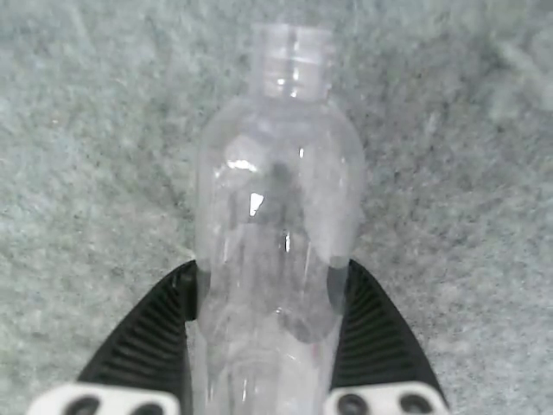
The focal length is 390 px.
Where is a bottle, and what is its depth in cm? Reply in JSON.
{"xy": [281, 162], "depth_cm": 11.7}
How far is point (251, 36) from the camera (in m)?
0.114
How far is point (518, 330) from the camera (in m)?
0.151
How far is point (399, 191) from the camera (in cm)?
13.1
